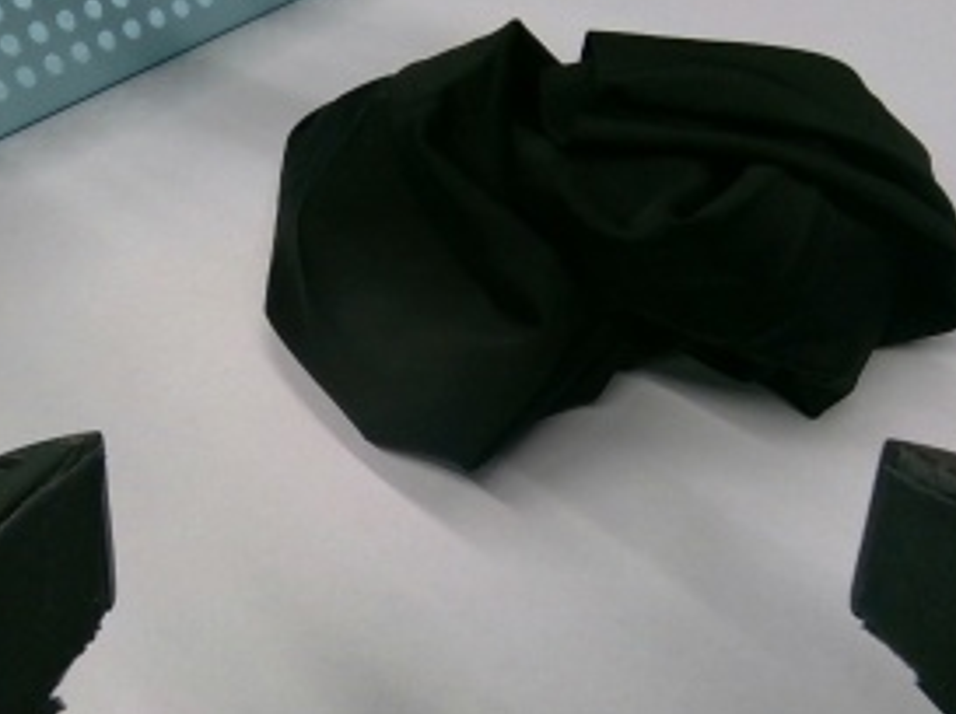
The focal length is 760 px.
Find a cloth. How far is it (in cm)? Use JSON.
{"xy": [611, 225], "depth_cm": 18.1}
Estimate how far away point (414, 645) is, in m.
0.169
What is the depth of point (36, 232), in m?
0.317
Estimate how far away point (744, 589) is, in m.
0.166
